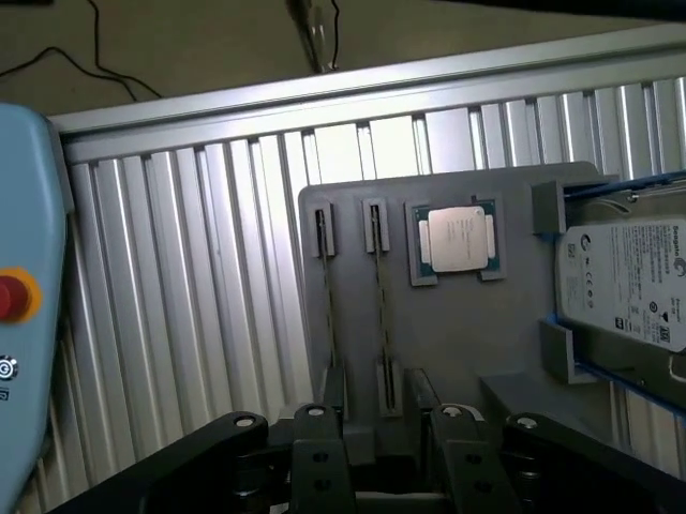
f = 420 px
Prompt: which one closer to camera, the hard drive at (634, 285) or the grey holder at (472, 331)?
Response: The hard drive, by the look of it.

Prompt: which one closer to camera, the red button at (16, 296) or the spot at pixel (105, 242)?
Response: The red button at (16, 296), by the look of it.

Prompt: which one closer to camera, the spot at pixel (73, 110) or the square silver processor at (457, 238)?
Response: The square silver processor at (457, 238), by the look of it.

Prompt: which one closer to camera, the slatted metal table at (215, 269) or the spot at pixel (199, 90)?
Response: The slatted metal table at (215, 269), by the look of it.

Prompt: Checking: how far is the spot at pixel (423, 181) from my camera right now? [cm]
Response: I'd estimate 29.4 cm.

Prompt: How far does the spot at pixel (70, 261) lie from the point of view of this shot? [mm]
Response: 313 mm from the camera.

